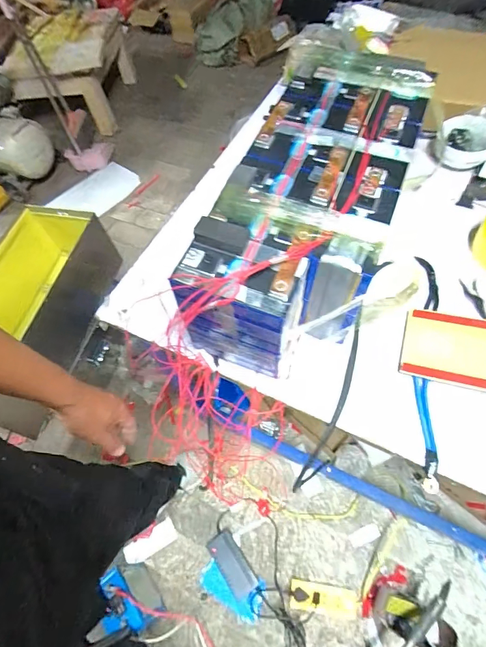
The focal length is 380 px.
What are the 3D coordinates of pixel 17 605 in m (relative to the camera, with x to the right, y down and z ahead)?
(-0.170, 0.212, 0.296)

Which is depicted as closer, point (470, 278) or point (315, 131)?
point (315, 131)

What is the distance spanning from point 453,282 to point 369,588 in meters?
0.884

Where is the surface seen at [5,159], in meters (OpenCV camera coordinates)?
(-1.157, -0.801, 1.848)

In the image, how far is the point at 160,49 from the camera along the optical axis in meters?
2.315

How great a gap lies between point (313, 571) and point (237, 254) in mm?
1017

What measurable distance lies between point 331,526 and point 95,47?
2.382 metres

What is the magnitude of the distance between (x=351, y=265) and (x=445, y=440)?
288 mm

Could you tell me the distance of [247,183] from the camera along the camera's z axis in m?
0.528

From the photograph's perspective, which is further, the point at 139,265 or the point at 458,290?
the point at 139,265

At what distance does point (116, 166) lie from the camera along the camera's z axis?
2023 mm

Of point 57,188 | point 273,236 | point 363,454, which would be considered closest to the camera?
point 273,236

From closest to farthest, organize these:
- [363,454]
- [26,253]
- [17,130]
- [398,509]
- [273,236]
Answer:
[273,236] → [398,509] → [363,454] → [26,253] → [17,130]

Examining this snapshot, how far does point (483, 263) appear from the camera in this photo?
658mm

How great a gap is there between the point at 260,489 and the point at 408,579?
460 millimetres

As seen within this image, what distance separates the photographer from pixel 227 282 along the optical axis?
0.450 metres

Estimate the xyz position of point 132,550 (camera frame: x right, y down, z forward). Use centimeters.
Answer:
(-32.7, 67.3, 115.9)

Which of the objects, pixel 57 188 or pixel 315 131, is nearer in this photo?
pixel 315 131

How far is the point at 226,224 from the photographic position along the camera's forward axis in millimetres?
489

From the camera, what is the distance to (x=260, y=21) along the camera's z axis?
7.147 feet

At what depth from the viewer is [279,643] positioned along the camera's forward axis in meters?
1.010

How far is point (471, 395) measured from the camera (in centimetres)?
55.7

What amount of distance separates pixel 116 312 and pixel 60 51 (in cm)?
204.6
